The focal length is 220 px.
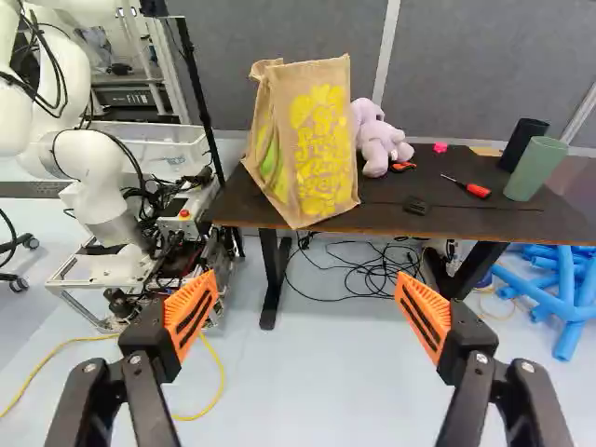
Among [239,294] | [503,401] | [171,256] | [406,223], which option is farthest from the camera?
[239,294]

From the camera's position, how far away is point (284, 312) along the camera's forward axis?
41.28 inches

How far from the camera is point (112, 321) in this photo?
90.5 cm

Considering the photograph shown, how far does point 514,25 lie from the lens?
72.6 cm

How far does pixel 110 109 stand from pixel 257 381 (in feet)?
12.444

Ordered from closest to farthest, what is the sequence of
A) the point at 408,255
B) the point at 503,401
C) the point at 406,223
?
1. the point at 503,401
2. the point at 406,223
3. the point at 408,255

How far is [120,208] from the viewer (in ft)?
2.115

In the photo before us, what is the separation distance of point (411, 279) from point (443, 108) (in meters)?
1.059

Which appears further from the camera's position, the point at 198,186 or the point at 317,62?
the point at 198,186

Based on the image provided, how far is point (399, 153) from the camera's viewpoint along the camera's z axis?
74.9 cm

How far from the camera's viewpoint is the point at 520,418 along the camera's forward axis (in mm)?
90

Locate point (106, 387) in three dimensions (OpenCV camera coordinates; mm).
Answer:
(-93, 72, 100)

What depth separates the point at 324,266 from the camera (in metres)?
1.254

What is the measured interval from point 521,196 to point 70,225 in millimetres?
2386

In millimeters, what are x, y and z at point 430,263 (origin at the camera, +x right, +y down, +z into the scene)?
(664, 160, 1188)

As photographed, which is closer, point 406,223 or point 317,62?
point 317,62

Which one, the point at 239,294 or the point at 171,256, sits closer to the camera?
the point at 171,256

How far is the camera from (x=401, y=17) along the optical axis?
2.508ft

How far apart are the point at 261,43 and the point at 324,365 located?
1.301 meters

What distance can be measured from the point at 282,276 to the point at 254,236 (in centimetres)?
40.4

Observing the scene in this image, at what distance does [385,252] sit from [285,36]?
1130 mm

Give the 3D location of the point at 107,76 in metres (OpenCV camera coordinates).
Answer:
(-2.502, -1.968, 2.707)

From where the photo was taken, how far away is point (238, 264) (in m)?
1.262
